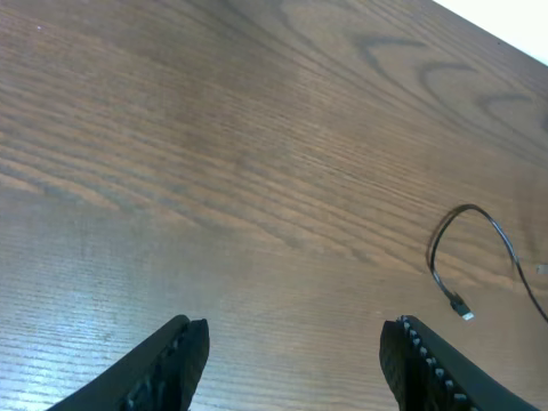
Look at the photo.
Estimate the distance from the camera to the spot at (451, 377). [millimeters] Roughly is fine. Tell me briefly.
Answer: Depth: 64 millimeters.
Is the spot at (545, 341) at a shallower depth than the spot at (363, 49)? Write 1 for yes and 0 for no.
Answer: 0
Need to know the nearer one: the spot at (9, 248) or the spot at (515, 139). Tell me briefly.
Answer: The spot at (9, 248), by the look of it.
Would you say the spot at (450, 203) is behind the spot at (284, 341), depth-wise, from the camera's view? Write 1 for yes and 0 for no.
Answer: 1
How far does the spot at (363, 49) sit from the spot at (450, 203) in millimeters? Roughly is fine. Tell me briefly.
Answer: Straight line: 220 millimeters.
